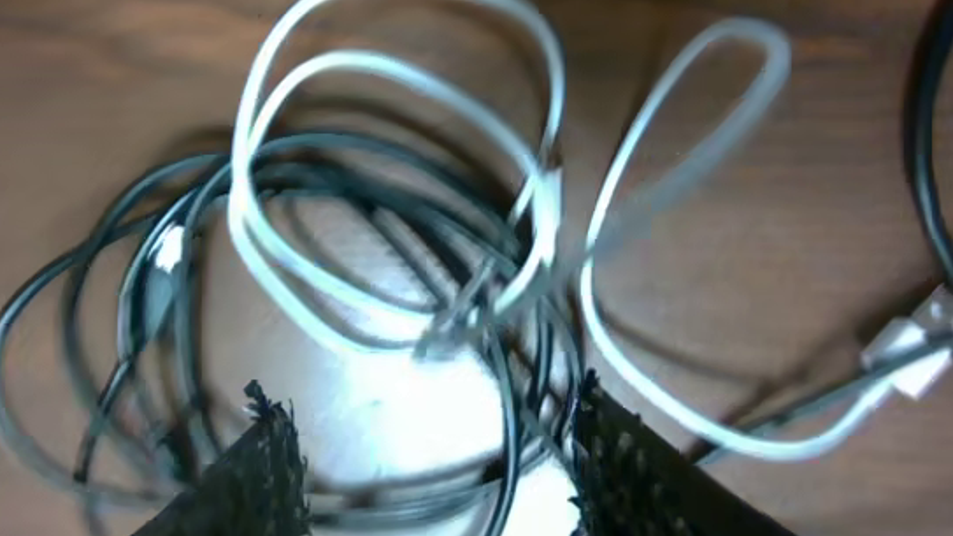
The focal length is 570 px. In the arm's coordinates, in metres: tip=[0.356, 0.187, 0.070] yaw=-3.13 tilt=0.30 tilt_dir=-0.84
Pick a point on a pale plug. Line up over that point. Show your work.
Pale plug: at (915, 338)
Where the gripper would land: (475, 307)
Error right in the picture: about 0.117 m
Error up in the picture: about 0.000 m
Picture right, in the arm's axes = (cos(yaw), sin(yaw)) = (cos(-3.13), sin(-3.13)) = (-1.000, -0.012)
Picture up, in the arm's axes = (-sin(yaw), cos(yaw)) = (0.012, -1.000)
Move = error right * picture right + error up * picture up = 0.117 * (-1.000, -0.012) + 0.000 * (0.012, -1.000) = (-0.117, -0.001) m
New position = tip + move = (0.356, 0.187) + (-0.117, -0.001) = (0.239, 0.186) m
Distance to move = sqrt((-0.117)^2 + (-0.001)^2) = 0.117 m
Lined up already (within 0.02 m)? 0.117 >= 0.02, so no
